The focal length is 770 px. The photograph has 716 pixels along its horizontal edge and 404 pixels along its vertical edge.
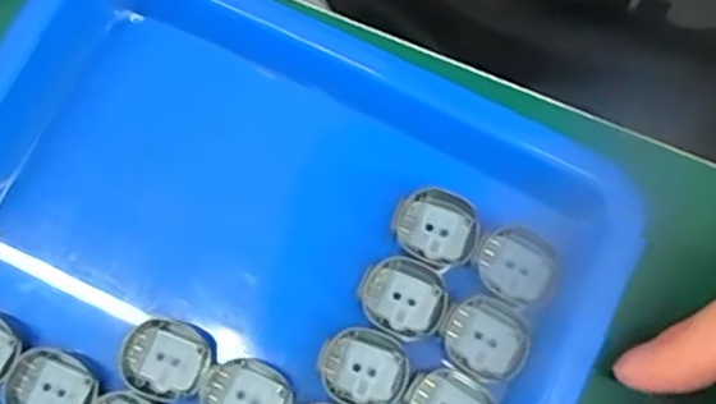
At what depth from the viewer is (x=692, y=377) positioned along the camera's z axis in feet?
0.736

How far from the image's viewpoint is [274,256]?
0.266m

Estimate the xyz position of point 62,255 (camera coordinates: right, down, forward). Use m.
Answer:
(-0.102, 0.018, 0.265)

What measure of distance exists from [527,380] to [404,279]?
0.050 m

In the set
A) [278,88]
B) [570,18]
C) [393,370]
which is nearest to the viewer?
[393,370]

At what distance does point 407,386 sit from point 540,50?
21.5cm

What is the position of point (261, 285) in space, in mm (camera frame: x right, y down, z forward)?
(-33, 29, 263)

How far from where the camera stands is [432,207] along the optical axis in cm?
26.0

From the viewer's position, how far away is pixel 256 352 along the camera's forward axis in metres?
0.253

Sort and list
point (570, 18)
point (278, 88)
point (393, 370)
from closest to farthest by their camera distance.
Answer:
1. point (393, 370)
2. point (278, 88)
3. point (570, 18)

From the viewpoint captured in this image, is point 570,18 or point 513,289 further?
point 570,18

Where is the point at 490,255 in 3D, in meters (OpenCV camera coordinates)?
(0.044, 0.018, 0.253)

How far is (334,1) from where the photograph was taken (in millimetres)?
456

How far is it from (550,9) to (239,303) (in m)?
0.215

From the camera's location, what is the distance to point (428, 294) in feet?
0.833

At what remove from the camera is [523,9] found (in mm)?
380

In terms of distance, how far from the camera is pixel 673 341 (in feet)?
0.757

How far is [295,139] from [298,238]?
36 mm

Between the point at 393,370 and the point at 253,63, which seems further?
the point at 253,63

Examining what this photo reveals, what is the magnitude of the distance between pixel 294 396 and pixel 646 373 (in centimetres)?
10.9

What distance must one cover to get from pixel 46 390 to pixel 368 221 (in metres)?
0.119

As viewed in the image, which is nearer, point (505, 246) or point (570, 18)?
point (505, 246)

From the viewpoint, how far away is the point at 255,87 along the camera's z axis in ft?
0.911
